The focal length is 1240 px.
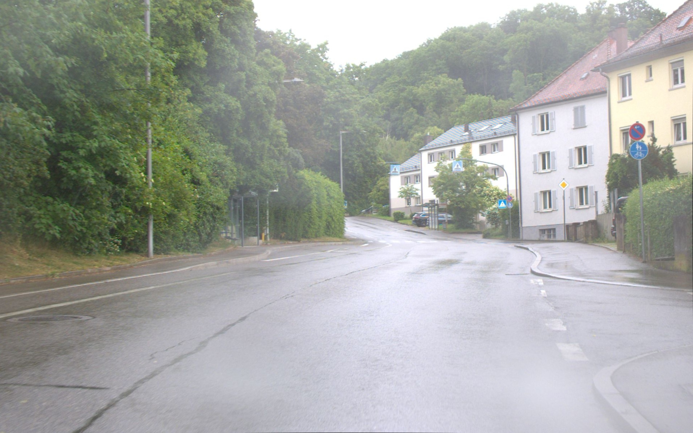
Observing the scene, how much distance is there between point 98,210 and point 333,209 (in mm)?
49988

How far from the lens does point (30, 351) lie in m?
12.5

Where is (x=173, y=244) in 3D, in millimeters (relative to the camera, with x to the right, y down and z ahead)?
(-4591, 854, 33197)

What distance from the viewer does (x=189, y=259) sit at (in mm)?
31830

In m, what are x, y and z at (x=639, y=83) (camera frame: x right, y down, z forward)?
(15.15, -6.53, 63.40)

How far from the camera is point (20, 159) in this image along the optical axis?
24.2 metres

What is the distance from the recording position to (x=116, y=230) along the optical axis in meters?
29.9

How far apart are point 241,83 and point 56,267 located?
733 inches

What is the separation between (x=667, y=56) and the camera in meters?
60.7

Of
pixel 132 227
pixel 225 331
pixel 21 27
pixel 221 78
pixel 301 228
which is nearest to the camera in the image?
pixel 225 331

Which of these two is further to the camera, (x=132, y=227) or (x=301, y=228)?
(x=301, y=228)

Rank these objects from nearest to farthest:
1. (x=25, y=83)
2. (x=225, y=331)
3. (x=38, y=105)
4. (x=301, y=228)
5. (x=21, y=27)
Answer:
(x=225, y=331) → (x=21, y=27) → (x=25, y=83) → (x=38, y=105) → (x=301, y=228)

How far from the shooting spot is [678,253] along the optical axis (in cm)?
2579

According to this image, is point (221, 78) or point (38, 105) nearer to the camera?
point (38, 105)

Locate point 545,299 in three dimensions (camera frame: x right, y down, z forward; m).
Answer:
(3.23, 1.39, 19.83)

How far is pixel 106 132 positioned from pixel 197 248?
846 cm

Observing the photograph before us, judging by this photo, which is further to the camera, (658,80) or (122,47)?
(658,80)

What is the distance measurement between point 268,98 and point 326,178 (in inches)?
1351

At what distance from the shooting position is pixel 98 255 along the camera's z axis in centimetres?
2905

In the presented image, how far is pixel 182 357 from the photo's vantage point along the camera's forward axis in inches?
472

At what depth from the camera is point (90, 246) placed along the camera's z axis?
28923mm

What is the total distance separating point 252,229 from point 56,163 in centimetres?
3264

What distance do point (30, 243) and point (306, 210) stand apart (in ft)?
140
